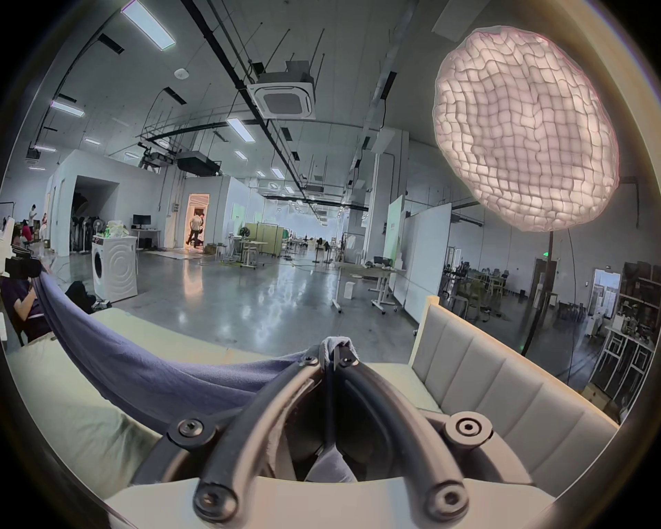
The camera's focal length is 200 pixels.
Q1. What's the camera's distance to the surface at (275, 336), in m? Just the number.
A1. 1.963

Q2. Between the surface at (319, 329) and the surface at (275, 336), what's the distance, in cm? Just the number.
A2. 56.9

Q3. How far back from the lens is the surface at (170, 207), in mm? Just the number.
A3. 5342

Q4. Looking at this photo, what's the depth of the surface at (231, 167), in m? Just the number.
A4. 6.331

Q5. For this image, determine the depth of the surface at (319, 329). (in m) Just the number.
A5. 2.306

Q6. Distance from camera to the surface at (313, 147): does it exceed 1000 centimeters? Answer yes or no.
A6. no

